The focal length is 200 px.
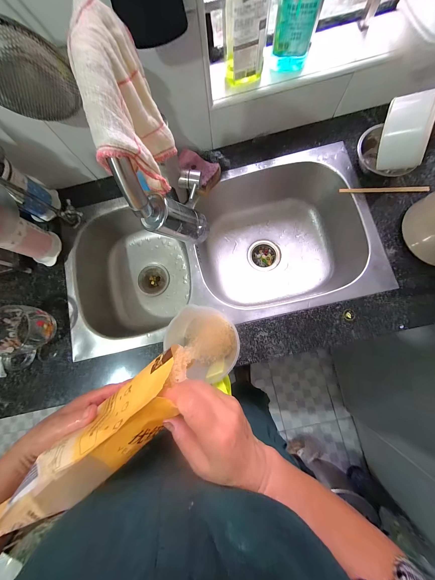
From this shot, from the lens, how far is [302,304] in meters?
0.47

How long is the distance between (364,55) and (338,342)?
2.092 feet

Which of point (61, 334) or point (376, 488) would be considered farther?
point (376, 488)

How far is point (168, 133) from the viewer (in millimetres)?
243

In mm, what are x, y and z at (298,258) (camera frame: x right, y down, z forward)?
(267, -104, 657)

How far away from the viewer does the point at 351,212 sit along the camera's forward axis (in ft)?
1.69

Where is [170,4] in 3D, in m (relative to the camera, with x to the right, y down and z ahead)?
(-0.067, -0.402, 0.282)

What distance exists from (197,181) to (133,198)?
277mm

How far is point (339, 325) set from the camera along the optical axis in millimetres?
455

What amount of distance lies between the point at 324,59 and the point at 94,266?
30.34 inches

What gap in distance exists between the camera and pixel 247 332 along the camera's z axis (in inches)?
18.33

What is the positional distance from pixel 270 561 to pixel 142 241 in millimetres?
707

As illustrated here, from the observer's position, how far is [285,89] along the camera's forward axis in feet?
1.45

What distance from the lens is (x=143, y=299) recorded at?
65.0 cm

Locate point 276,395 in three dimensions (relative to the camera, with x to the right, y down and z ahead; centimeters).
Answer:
(34.8, 62.6, 118.7)

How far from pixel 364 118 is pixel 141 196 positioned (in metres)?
0.66

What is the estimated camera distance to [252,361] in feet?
1.50

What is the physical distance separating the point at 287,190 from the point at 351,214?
0.20 m

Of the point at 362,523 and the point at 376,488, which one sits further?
the point at 376,488

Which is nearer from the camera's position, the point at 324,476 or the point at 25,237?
the point at 25,237

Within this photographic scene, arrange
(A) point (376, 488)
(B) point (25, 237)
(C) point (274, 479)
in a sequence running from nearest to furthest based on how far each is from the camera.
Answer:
1. (C) point (274, 479)
2. (B) point (25, 237)
3. (A) point (376, 488)

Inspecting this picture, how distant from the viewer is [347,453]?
1.13 meters

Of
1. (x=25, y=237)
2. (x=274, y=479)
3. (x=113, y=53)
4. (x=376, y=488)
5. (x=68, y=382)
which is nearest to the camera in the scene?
(x=113, y=53)
